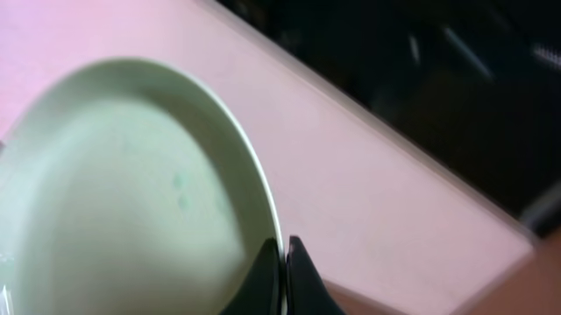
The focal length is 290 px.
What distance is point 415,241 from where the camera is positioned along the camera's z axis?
672 millimetres

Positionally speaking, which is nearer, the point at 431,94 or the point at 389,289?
the point at 431,94

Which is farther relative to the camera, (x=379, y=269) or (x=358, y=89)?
(x=379, y=269)

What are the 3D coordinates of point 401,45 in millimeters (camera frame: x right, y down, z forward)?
(227, -202, 517)

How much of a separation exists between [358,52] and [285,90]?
161mm

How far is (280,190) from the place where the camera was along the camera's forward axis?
1.834 ft

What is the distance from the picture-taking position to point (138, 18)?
40.7 cm

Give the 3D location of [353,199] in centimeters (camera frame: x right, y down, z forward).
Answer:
(15.8, 8.9, 59.4)

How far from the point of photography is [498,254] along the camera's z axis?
0.733 metres

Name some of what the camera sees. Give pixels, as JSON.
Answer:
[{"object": "pale green tint", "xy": [131, 192]}]

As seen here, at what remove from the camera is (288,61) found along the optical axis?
0.467 m

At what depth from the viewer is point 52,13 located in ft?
1.292

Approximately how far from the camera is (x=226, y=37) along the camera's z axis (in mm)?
431

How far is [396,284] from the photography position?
28.87 inches

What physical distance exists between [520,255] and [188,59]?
0.937 metres

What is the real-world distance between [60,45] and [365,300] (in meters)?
0.828

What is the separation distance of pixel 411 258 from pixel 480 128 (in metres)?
0.343

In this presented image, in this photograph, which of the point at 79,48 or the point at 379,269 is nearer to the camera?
the point at 79,48
